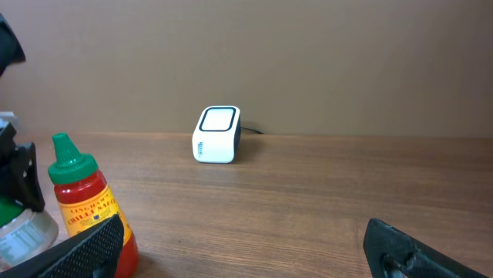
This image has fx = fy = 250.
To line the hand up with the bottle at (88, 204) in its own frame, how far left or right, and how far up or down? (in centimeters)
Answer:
Left: 15.2 centimeters; down: 8.7 centimeters.
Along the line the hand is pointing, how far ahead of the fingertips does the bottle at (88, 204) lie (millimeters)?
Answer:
119 millimeters.
